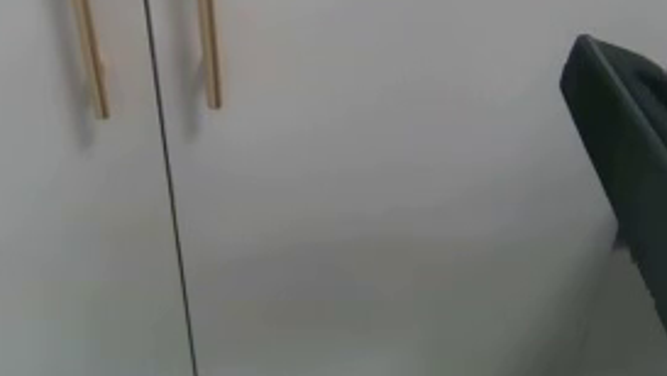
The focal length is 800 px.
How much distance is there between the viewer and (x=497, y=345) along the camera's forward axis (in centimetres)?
90.0

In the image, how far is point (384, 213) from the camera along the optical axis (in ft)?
2.41

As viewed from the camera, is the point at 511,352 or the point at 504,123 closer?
the point at 504,123

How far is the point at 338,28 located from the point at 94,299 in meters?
0.35

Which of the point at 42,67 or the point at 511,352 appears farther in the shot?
the point at 511,352

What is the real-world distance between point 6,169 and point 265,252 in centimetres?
24.4

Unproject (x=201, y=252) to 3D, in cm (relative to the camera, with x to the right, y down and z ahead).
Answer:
(-12.0, 5.8, 72.1)

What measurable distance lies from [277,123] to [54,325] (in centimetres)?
30.5

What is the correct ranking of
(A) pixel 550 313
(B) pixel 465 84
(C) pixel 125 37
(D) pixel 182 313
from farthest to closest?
(A) pixel 550 313
(D) pixel 182 313
(B) pixel 465 84
(C) pixel 125 37

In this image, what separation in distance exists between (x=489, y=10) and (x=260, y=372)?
45.3 cm

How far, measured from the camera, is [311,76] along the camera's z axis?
24.31 inches

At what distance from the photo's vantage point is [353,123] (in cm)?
65.8

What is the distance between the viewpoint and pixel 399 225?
29.50 inches

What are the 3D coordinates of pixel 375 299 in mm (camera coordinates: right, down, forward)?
(37, 107, 813)

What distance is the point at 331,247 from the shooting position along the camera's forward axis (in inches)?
29.58

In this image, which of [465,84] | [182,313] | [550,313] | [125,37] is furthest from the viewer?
[550,313]

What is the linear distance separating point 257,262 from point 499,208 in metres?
0.23

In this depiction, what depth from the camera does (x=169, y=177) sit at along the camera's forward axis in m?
0.66

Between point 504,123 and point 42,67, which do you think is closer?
point 42,67

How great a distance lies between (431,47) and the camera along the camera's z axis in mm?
624

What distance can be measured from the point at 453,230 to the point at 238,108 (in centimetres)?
25.4

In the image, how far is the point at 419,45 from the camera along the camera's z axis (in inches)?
24.39

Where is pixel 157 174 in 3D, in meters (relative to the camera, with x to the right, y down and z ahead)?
(-0.146, -0.011, 0.651)
